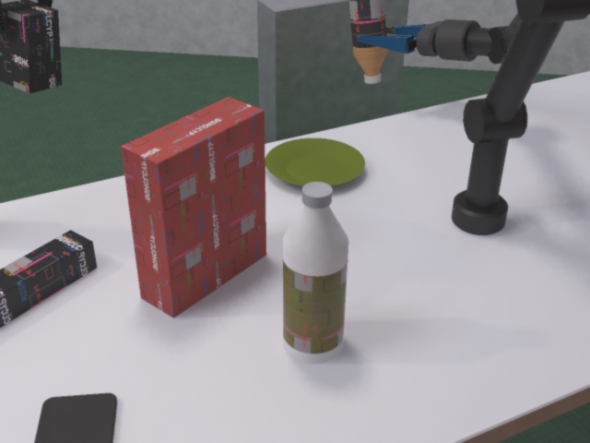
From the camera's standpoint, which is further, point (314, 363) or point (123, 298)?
point (123, 298)

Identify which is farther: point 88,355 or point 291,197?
point 291,197

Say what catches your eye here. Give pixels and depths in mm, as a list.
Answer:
- plate [314,161]: 1222 mm

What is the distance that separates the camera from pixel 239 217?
940 mm

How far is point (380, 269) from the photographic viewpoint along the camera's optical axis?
3.267 ft

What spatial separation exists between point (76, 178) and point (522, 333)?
2.366 meters

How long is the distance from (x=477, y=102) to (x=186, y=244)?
407mm

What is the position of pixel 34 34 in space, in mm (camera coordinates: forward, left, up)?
(1266, 427, 306)

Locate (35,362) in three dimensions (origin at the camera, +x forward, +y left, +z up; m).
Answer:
(0.849, 0.285, -0.155)

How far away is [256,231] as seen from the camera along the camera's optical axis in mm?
980

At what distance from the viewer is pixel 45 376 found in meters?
0.832

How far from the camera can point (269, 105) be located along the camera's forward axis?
2.456 m

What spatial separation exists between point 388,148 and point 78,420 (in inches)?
27.56

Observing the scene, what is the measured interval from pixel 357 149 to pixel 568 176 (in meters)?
0.329

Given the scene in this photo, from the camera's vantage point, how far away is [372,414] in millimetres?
790

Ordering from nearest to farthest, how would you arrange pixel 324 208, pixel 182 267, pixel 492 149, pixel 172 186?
pixel 324 208 → pixel 172 186 → pixel 182 267 → pixel 492 149

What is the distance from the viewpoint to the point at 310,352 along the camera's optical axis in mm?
841

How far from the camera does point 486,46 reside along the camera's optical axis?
3.999 feet
